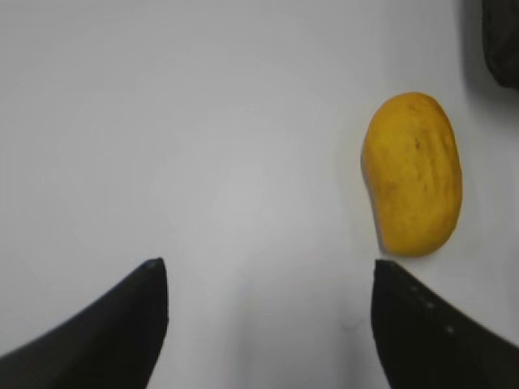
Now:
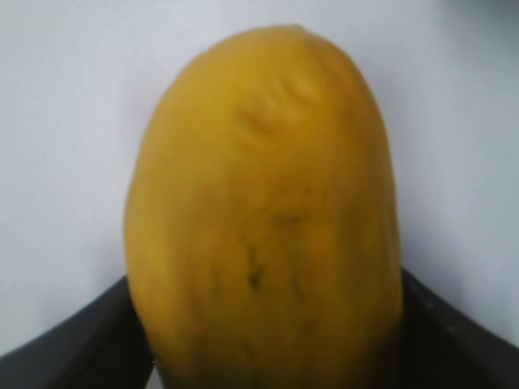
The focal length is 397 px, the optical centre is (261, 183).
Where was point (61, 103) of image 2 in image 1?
[334, 114]
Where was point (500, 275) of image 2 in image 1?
[497, 209]
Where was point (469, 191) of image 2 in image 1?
[484, 173]
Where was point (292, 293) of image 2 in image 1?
[426, 148]
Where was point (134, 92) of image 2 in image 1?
[360, 115]
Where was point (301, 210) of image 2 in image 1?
[431, 130]
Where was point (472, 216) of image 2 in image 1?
[485, 183]
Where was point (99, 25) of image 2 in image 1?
[353, 93]
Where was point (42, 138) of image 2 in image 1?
[325, 124]
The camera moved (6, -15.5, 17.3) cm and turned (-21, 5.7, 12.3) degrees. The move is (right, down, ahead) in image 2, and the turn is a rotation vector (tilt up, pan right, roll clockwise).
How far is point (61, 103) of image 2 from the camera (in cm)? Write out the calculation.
Same point in image 1: (334, 114)
Lens distortion: small
With the camera's turn undone = (334, 114) rotated by (21, -5.7, -12.3) degrees = (266, -64)
Shift in x = 266 - 61 = 205 px
Pixels from centre = 266 - 261 = 5 px
Depth = (focal length * move right - pixels from centre * move ahead) / shift = (397 * 6 - 5 * 17.3) / 205 = (2382 - 86.5) / 205 = 2295.5 / 205 = 11.2 cm
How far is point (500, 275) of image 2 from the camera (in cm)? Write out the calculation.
Same point in image 1: (497, 209)
Lens distortion: small
With the camera's turn undone = (497, 209) rotated by (21, -5.7, -12.3) degrees = (444, 14)
Shift in y = 14 - 275 = -261 px
Pixels from centre = 14 - 183 = -169 px
Depth = (focal length * move down - pixels from centre * move ahead) / shift = (397 * (-15.5) - (-169) * 17.3) / (-261) = (-6153.5 - (-2923.7)) / (-261) = -3229.8 / (-261) = 12.4 cm
